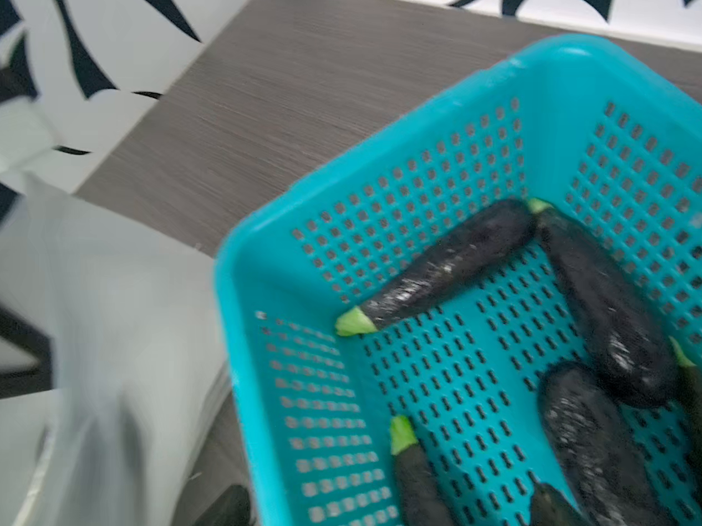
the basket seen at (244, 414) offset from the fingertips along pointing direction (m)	0.071
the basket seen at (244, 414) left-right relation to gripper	left
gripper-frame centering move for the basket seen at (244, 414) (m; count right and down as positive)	-0.074, 0.041
